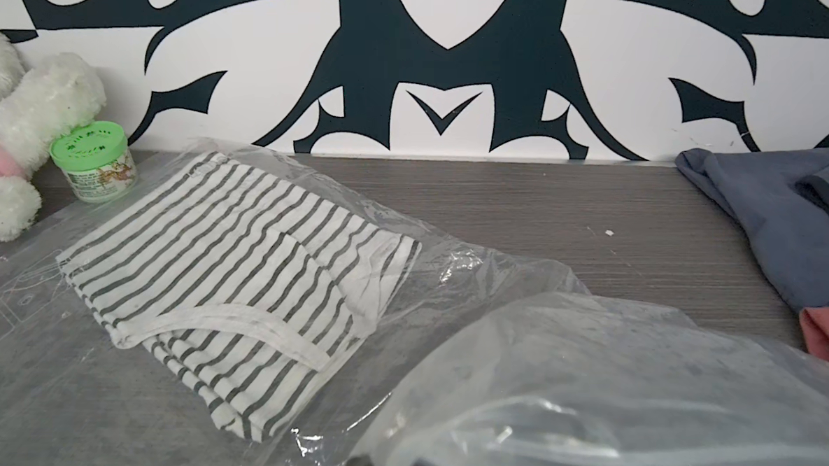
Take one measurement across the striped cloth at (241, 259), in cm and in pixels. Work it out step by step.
True size: about 20.3 cm
Edge pixels: (161, 361), (299, 187)
Size in the image = sqrt((299 - 161)^2 + (361 - 187)^2) = 222 px
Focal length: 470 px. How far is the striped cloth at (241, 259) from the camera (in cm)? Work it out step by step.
Depth = focal length * true size / size in the image = 470 * 20.3 / 222 = 43.0 cm
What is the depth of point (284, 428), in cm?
31.6
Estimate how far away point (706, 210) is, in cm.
49.9
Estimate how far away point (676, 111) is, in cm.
54.2
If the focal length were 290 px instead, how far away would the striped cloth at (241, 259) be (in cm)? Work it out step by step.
Depth = focal length * true size / size in the image = 290 * 20.3 / 222 = 26.5 cm
